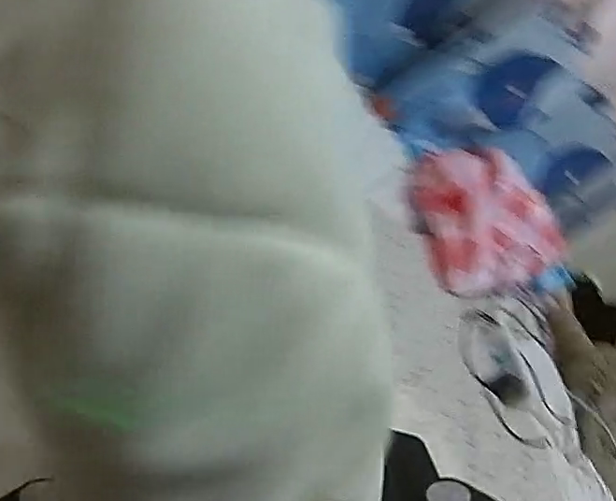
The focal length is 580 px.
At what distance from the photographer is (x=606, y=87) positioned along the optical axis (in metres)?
1.270

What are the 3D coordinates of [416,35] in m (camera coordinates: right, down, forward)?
(0.250, -0.477, 1.213)

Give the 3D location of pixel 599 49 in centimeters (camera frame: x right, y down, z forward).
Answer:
(67.9, -45.3, 114.1)

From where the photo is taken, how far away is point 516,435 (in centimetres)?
84.0

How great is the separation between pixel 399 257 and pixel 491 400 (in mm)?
274

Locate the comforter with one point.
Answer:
(150, 229)

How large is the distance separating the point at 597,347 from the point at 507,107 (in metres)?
0.551

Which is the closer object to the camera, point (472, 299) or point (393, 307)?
point (393, 307)

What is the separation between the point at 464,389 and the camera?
78.8 cm

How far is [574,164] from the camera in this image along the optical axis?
1.436 meters

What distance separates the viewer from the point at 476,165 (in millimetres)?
1112

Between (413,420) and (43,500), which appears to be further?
(413,420)

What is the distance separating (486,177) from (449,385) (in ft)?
1.835

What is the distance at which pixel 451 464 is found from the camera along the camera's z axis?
0.610 metres

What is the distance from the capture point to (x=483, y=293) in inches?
41.45

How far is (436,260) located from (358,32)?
509mm

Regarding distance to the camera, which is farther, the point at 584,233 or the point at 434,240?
the point at 584,233

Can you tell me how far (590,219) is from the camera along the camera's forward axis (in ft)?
5.276
